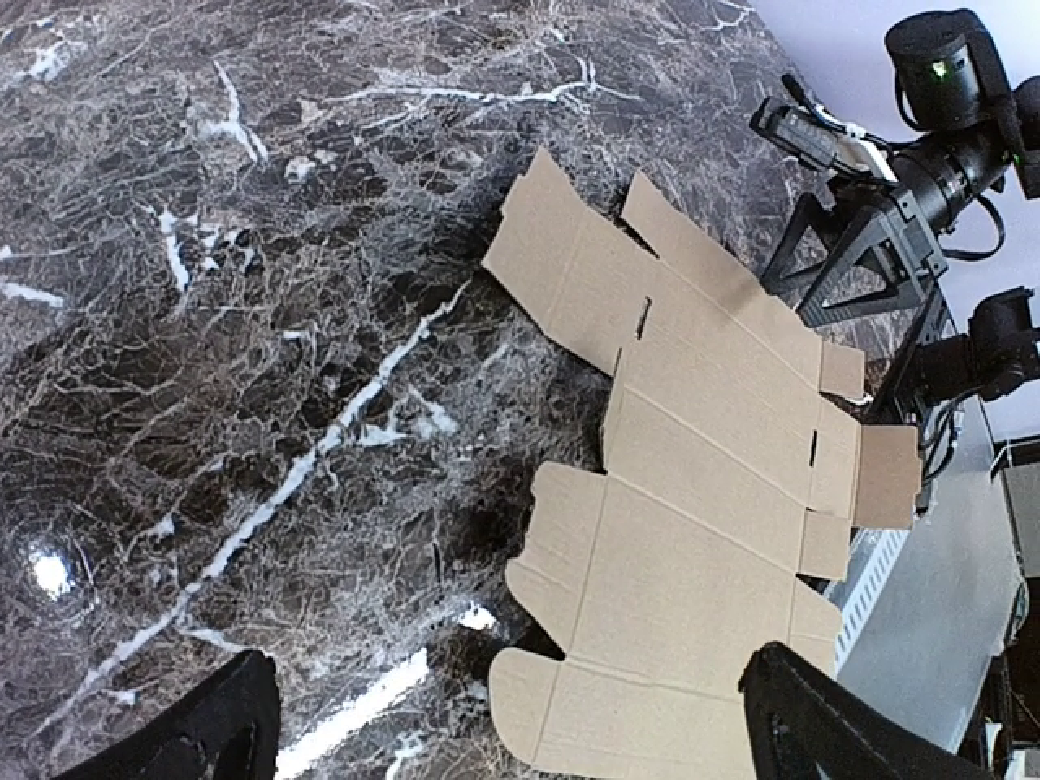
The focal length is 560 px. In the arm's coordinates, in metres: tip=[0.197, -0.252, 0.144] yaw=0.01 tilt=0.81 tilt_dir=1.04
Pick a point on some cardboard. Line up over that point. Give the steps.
Cardboard: at (658, 564)
Where the gripper would land: (358, 602)
Error right in the image ≈ 0.149 m
Error up in the image ≈ 0.010 m
Image right, in the arm's axes = (cos(yaw), sin(yaw)) = (cos(0.01), sin(0.01)) = (1.000, 0.010)
Image up, in the arm's axes = (-sin(yaw), cos(yaw)) = (-0.010, 1.000)
Move = error right · image right + error up · image up = 0.149 · (1.000, 0.010) + 0.010 · (-0.010, 1.000) = (0.149, 0.011) m
New position = tip + move = (0.197, -0.252) + (0.149, 0.011) = (0.346, -0.241) m
Distance to move = √(0.149² + 0.011²) = 0.149 m
Lined up before moving (within 0.02 m)? 0.149 ≥ 0.02, so no
